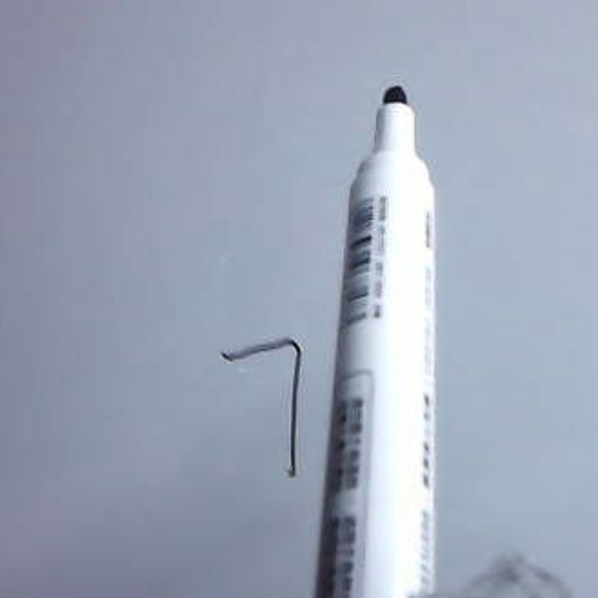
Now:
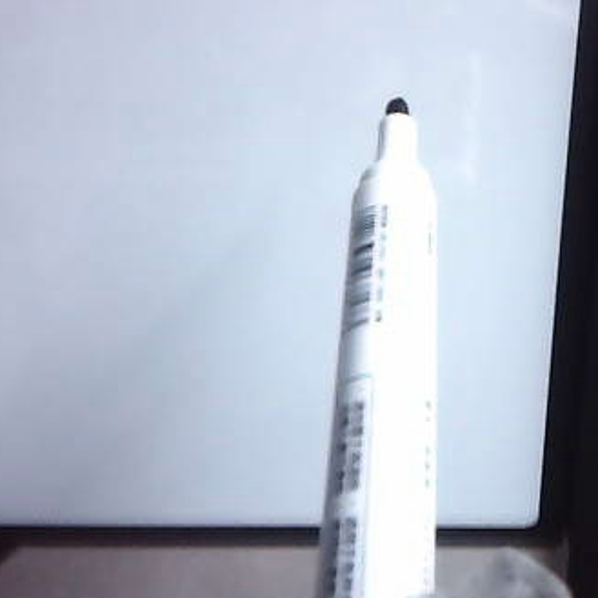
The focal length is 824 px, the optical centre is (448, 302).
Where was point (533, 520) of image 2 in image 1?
out of view
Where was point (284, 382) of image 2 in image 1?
out of view
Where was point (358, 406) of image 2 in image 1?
moved
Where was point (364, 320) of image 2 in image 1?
moved
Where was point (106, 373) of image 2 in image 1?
out of view
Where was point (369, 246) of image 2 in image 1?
moved
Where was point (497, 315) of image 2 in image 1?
out of view
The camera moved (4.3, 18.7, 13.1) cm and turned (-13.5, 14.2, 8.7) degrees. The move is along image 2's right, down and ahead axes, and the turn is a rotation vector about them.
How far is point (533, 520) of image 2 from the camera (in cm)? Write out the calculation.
In image 1: out of view, so can't triangulate
Depth: about 49.4 cm
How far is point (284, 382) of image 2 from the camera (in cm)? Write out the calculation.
In image 1: out of view, so can't triangulate
Depth: about 45.0 cm
